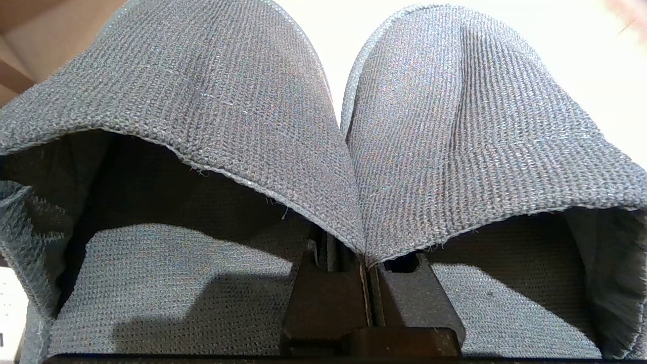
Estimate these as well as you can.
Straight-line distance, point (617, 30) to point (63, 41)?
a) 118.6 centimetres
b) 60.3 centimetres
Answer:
a
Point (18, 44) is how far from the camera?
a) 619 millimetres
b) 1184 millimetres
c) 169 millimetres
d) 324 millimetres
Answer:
a
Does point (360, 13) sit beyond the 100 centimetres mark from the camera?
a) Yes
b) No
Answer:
b
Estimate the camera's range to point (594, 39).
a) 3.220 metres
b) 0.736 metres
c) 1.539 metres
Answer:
b
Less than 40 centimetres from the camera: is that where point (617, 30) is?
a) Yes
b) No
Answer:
b
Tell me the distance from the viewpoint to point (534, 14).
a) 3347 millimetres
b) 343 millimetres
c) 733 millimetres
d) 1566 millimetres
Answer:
c
